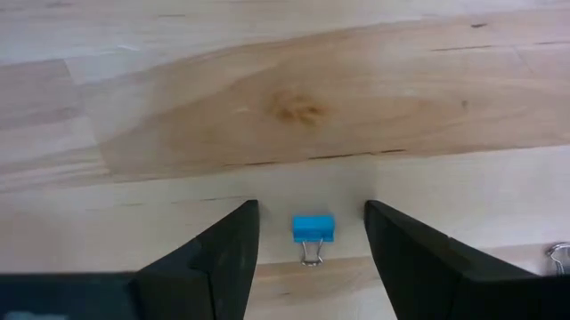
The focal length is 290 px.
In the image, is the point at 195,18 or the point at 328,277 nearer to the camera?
the point at 195,18

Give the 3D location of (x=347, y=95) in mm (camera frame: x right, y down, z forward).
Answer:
(18, -21, 87)

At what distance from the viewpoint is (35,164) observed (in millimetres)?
98

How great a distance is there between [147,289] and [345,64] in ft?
0.241

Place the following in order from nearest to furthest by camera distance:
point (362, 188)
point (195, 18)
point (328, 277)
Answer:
point (195, 18)
point (362, 188)
point (328, 277)

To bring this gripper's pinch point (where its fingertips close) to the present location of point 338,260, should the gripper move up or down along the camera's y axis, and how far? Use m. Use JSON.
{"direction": "down", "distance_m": 0.021}

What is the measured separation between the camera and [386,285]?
3.55 inches

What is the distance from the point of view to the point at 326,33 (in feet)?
0.260

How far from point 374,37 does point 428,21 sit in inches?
0.59

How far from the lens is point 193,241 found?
2.84 inches

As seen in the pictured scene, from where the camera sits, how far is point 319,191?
0.103 meters

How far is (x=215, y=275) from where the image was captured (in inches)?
2.37

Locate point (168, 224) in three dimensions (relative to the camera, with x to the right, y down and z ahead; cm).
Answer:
(-4.6, 2.4, 11.1)

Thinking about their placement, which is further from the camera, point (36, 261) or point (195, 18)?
point (36, 261)

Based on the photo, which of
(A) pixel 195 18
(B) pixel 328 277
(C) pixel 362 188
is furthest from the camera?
(B) pixel 328 277

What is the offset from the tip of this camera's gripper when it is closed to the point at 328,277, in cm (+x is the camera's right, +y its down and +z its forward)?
(0.7, 3.0, 1.4)

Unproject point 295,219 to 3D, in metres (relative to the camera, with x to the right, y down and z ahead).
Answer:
(0.003, 0.021, 0.108)

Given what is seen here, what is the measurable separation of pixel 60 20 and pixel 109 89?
21 millimetres

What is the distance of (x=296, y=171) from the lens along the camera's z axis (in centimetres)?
9.9

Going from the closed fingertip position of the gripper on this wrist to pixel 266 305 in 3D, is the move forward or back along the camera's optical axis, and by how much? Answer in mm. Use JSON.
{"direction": "forward", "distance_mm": 22}

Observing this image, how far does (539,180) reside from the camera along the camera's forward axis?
0.100 metres

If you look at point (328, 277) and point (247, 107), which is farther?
point (328, 277)

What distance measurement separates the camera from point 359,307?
13.2 cm

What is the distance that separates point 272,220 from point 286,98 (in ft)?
0.153

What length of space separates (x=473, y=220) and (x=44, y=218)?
163 mm

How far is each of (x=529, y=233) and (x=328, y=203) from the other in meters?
0.080

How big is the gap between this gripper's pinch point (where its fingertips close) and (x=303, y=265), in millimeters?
26
